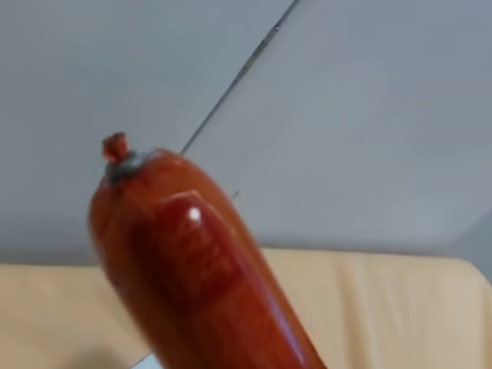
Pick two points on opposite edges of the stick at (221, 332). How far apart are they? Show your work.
True size ≈ 2.7 cm
Edges: (164, 367), (284, 296)
Size in the image = √((284 - 164)² + (367 - 296)²) = 139 px
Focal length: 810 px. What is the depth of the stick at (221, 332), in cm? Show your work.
Distance from the camera = focal length · true size / size in the image = 810 · 2.7 / 139 = 15.7 cm
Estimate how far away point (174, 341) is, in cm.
14.9
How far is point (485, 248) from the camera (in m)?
0.90
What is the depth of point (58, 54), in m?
0.46
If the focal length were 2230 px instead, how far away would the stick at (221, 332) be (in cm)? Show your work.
Distance from the camera = focal length · true size / size in the image = 2230 · 2.7 / 139 = 43.3 cm
